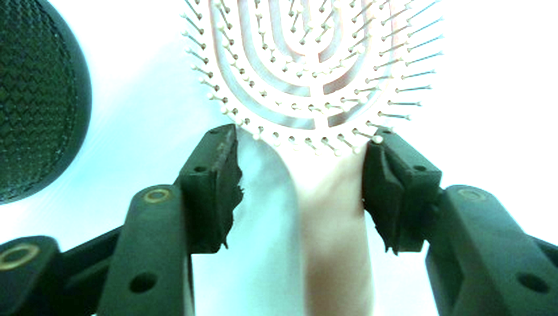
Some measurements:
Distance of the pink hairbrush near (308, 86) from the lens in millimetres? I'd estimate 84 mm.
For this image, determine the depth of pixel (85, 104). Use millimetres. About 100 mm from the camera.
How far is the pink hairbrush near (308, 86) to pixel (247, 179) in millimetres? roughly 45 mm
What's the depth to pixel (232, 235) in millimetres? I'd say 114 mm.
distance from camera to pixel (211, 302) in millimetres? Looks like 117 mm.
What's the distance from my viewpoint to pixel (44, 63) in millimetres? Depth: 86 mm.
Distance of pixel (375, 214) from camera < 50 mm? no
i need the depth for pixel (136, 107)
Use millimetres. Roughly 105 mm from the viewpoint.
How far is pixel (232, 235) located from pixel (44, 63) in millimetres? 84 mm
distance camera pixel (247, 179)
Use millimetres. Around 110 mm.
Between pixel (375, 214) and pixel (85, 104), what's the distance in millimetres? Roughly 105 mm.
